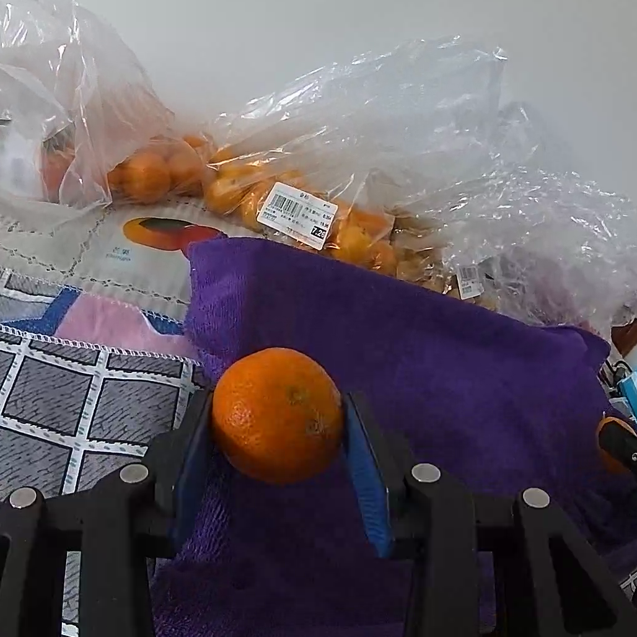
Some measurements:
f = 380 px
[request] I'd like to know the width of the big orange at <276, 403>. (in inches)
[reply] About 1.5 inches
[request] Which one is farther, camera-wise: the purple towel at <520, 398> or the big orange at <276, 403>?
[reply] The purple towel
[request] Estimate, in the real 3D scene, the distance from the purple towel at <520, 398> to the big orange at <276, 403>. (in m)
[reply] About 0.237 meters
